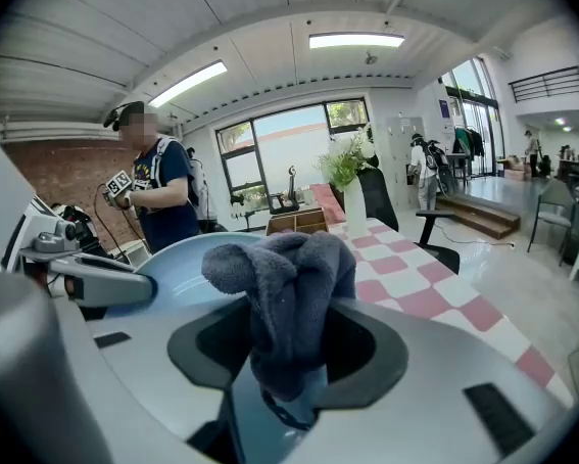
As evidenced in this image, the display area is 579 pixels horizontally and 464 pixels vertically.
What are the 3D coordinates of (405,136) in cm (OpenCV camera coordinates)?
(218.5, -174.6, 215.5)

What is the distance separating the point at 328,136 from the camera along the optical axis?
2.874 m

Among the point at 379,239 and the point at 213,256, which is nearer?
the point at 213,256

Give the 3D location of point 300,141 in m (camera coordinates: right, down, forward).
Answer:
(0.239, -1.928, 2.974)

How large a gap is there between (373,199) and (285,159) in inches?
104.96

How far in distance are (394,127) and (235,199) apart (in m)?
3.651

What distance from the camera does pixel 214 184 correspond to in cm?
322.7

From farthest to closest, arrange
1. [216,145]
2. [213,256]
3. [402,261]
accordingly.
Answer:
[216,145] → [402,261] → [213,256]

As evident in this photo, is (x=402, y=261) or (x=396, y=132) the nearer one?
(x=402, y=261)

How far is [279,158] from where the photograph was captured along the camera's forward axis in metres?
3.138

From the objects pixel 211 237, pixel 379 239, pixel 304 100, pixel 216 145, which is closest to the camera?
pixel 211 237

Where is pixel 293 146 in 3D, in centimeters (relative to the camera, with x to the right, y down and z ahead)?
(8.6, -182.7, 302.3)

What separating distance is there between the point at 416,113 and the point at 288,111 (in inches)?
111.37

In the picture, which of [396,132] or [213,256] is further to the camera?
[396,132]

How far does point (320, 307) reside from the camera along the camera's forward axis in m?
0.084

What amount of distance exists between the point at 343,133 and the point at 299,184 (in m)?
1.482

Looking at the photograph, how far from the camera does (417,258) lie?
1.051ft

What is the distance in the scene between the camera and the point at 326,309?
0.282ft

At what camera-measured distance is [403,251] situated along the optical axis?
0.360 meters

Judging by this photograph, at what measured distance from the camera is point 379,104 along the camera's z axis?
2.300 metres

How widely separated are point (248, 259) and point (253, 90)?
11.706 ft

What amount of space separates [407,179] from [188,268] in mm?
3438

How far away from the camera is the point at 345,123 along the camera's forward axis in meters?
2.740
